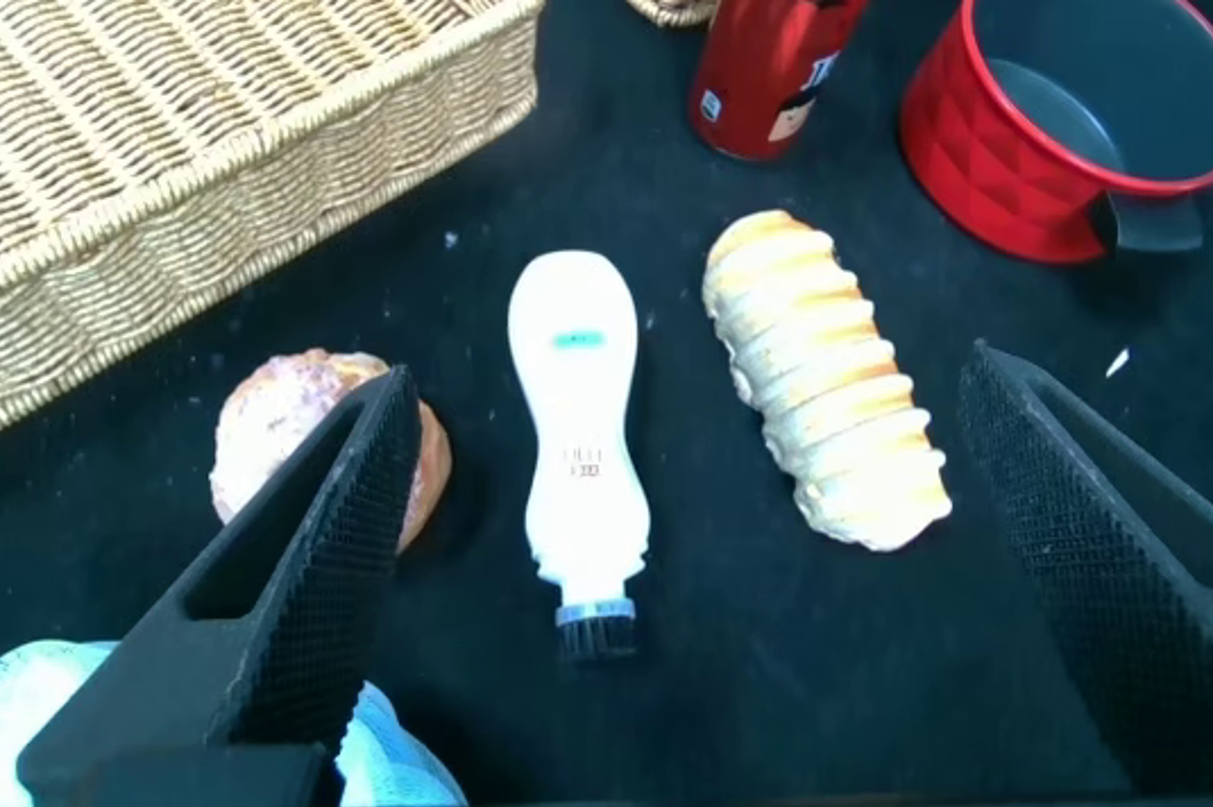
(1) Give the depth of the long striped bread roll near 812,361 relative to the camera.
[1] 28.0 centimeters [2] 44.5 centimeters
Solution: [1] 28.0 centimeters
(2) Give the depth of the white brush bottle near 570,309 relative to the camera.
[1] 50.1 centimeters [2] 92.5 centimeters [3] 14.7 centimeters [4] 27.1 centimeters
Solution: [4] 27.1 centimeters
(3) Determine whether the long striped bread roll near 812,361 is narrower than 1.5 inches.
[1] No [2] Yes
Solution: [1] No
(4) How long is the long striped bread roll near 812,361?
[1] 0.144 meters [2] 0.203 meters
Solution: [1] 0.144 meters
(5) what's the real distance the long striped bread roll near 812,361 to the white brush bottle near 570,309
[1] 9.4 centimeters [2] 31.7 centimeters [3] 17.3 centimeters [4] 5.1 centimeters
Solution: [1] 9.4 centimeters
